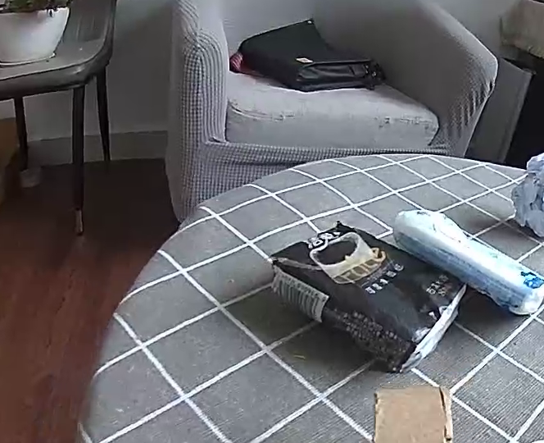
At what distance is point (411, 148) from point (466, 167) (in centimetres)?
74.0

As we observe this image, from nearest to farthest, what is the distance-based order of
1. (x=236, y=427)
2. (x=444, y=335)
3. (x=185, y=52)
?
(x=236, y=427)
(x=444, y=335)
(x=185, y=52)

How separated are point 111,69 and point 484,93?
1.105 meters

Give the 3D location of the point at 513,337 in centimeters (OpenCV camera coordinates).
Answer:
(11.2, 5.2, 21.1)

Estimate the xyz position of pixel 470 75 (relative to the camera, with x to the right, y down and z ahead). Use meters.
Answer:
(0.416, -0.341, 1.036)

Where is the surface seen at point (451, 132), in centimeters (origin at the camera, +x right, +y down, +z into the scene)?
(39.9, -21.6, 110.4)

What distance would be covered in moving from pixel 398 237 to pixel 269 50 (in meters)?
1.133

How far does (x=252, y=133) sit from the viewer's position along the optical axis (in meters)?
1.017

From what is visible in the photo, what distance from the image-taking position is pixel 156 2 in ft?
4.657

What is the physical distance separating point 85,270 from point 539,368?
3.590 feet

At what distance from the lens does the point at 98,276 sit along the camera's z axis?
1.111 m

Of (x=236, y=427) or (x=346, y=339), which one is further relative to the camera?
(x=346, y=339)

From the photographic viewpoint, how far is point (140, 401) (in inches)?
6.79

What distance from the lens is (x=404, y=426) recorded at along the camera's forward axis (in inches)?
4.26

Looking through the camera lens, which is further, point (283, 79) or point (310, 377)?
point (283, 79)

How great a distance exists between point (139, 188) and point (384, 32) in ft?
2.673

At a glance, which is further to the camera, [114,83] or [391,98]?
[114,83]

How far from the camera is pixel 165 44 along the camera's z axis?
149.6 cm

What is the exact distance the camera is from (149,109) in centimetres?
160.3

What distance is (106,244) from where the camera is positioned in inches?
48.24

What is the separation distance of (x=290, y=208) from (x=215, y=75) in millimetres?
705

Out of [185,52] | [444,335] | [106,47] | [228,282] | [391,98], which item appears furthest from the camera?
[106,47]

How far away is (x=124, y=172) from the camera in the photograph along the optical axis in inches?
62.50
